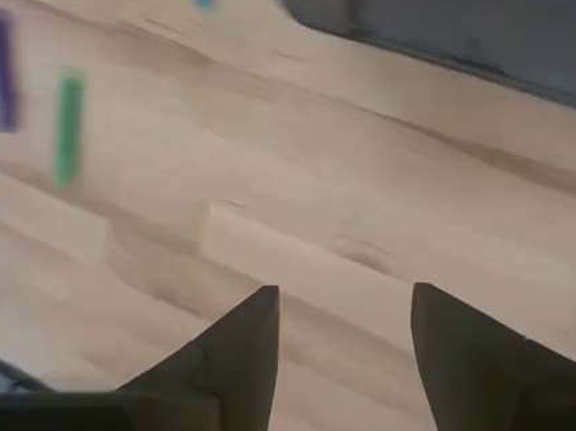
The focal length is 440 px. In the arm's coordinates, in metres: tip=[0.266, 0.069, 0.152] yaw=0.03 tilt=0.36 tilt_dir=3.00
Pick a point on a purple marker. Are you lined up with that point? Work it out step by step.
Purple marker: pixel (0, 16)
Spot straight below the gripper: (420, 181)
Offset right in the picture ~ -0.308 m
Offset up in the picture ~ 0.104 m
Picture right, in the arm's axes = (cos(yaw), sin(yaw)) = (cos(0.03), sin(0.03)) = (1.000, 0.030)
Picture up, in the arm's axes = (-sin(yaw), cos(yaw)) = (-0.030, 1.000)
Move = offset right * picture right + offset up * picture up = -0.308 * (1.000, 0.030) + 0.104 * (-0.030, 1.000) = (-0.311, 0.095) m
Target = tip + move = (0.266, 0.069) + (-0.311, 0.095) = (-0.045, 0.164) m
Length of the move = sqrt((-0.311)**2 + 0.095**2) = 0.325 m
Lined up (within 0.02 m)? 0.325 >= 0.02, so no
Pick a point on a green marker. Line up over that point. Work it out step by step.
Green marker: pixel (65, 163)
Spot straight below the gripper: (420, 181)
Offset right in the picture ~ -0.267 m
Offset up in the picture ~ -0.002 m
Picture right, in the arm's axes = (cos(yaw), sin(yaw)) = (cos(0.03), sin(0.03)) = (1.000, 0.030)
Picture up, in the arm's axes = (-sin(yaw), cos(yaw)) = (-0.030, 1.000)
Move = offset right * picture right + offset up * picture up = -0.267 * (1.000, 0.030) + (-0.002) * (-0.030, 1.000) = (-0.267, -0.010) m
Target = tip + move = (0.266, 0.069) + (-0.267, -0.010) = (-0.001, 0.059) m
Length of the move = sqrt((-0.267)**2 + (-0.010)**2) = 0.267 m
Lined up before the move (within 0.02 m)? 0.267 >= 0.02, so no
